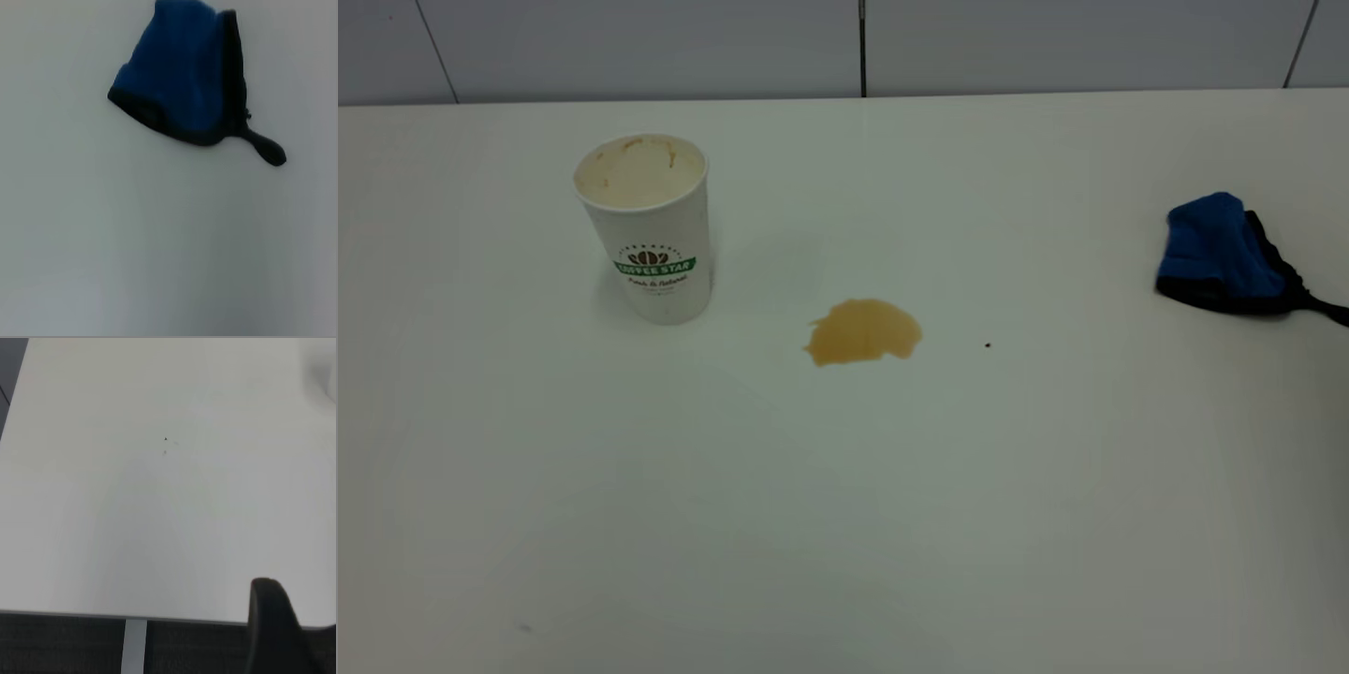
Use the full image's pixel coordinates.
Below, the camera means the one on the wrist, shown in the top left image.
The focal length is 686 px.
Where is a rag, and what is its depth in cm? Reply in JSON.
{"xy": [184, 69], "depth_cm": 51.9}
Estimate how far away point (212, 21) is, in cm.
52.4
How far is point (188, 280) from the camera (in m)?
0.50
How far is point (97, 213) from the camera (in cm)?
51.5
